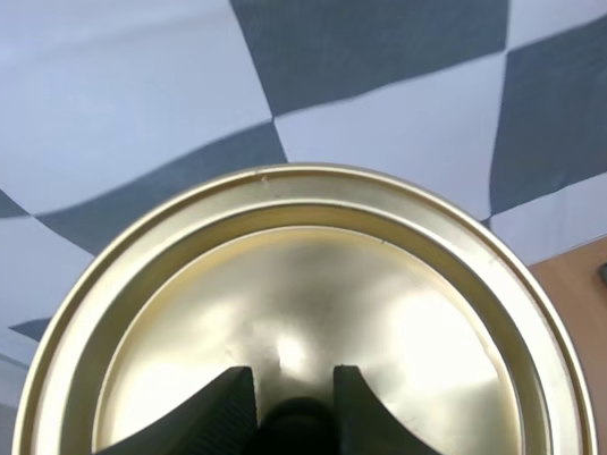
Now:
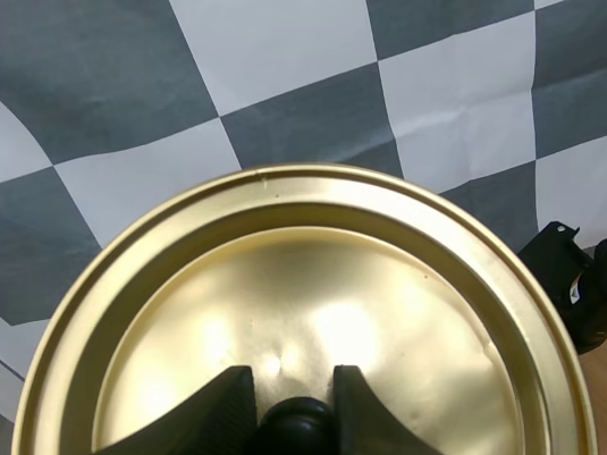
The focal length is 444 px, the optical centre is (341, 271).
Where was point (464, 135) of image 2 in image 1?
out of view
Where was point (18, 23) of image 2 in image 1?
out of view
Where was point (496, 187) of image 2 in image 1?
out of view
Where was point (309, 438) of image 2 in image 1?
moved
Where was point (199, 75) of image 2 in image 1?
out of view
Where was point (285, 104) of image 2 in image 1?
out of view
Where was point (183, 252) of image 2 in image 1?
moved
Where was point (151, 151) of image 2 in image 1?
out of view
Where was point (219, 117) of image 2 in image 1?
out of view
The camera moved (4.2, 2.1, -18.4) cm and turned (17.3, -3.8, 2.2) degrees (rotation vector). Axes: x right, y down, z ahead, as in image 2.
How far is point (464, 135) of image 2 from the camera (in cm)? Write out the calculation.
Match in image 1: out of view, so can't triangulate
Estimated depth ≈ 48.0 cm
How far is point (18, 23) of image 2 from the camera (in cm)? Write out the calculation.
Match in image 1: out of view, so can't triangulate
Estimated depth ≈ 34.0 cm
